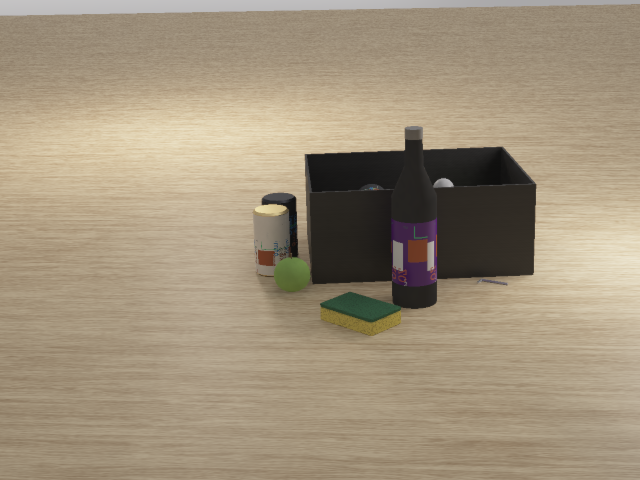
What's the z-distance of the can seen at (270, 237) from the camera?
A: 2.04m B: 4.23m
A
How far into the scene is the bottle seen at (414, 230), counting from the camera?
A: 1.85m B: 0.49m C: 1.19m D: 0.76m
A
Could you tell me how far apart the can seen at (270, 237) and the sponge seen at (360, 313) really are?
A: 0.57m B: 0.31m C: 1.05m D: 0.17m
B
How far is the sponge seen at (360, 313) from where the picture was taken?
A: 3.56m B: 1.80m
B
